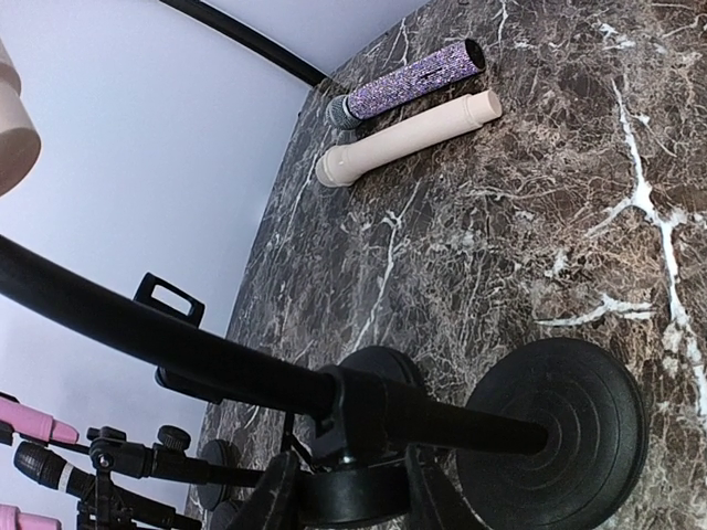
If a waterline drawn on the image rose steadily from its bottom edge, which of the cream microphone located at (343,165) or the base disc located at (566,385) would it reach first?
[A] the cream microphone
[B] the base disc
B

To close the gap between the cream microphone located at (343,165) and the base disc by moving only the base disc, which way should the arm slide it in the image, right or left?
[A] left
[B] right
A

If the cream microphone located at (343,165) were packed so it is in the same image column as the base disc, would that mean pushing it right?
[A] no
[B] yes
B

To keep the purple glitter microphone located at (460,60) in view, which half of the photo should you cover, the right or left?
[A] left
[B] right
A

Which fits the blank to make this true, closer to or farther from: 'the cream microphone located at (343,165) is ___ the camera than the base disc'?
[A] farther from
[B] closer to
A

